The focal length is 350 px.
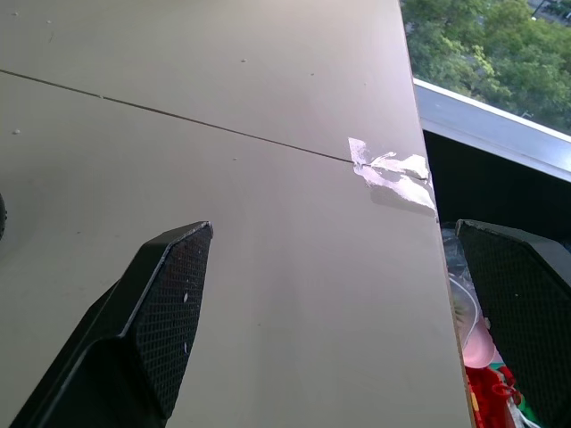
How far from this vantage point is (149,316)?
0.203 ft

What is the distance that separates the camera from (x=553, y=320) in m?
0.064

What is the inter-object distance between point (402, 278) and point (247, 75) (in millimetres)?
190

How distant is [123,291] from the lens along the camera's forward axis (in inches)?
2.48

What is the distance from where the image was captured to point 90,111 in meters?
0.207

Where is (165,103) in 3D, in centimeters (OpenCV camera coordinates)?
(-7.7, -7.2, 23.1)

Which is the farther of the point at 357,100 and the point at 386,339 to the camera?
the point at 357,100

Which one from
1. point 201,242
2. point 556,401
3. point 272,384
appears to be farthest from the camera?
point 272,384

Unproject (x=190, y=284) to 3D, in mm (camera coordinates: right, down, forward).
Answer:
(-22, 17, 84)

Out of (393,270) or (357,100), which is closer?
(393,270)

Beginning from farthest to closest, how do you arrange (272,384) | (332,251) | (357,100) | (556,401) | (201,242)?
(357,100), (332,251), (272,384), (201,242), (556,401)

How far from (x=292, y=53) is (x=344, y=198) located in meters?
0.161

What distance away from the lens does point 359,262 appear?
20.0 centimetres

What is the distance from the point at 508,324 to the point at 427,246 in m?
0.156

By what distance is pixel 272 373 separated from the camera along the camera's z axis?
0.145 metres

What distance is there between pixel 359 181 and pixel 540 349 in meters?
0.185

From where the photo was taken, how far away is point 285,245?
7.46 inches

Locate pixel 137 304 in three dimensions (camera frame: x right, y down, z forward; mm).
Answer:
(-25, 16, 60)

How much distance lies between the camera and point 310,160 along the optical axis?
0.240 meters

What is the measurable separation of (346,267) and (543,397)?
12.9 centimetres

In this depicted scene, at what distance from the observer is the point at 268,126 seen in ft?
0.807

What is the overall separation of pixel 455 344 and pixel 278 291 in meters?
0.102

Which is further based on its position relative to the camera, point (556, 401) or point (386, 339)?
point (386, 339)
